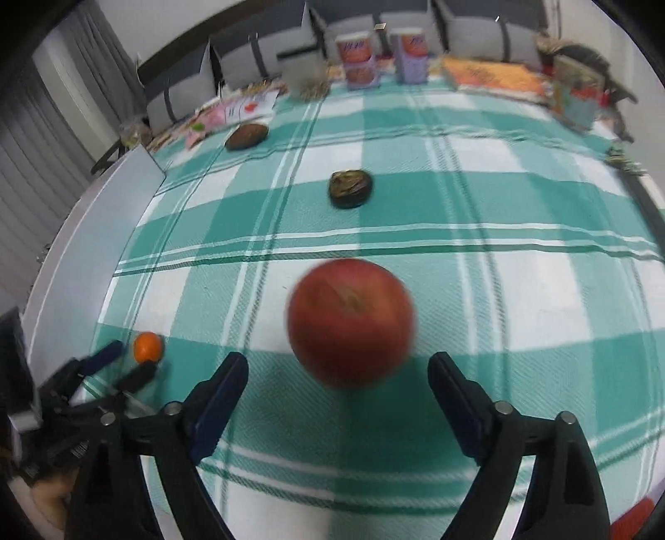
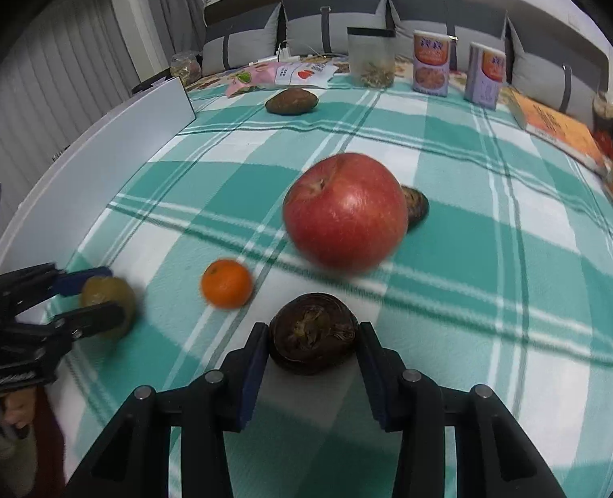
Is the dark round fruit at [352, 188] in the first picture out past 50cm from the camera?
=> nope
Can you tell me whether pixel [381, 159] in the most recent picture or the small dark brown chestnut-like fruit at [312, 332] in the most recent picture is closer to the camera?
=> It's the small dark brown chestnut-like fruit at [312, 332] in the most recent picture.
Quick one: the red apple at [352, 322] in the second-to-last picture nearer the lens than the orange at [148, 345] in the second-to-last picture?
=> yep
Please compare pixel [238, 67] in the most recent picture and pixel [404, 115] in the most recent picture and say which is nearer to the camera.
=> Pixel [404, 115] in the most recent picture.
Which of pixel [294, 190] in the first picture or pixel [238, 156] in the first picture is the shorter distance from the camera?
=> Pixel [294, 190] in the first picture, I think.
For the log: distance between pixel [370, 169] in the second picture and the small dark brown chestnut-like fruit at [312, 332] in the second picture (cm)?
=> Around 8cm, point to point.
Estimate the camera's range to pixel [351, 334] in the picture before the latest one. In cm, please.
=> 10cm from the camera.
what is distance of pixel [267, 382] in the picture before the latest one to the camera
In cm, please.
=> It's roughly 16cm from the lens.
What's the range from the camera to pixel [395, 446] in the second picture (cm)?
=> It's roughly 9cm from the lens.
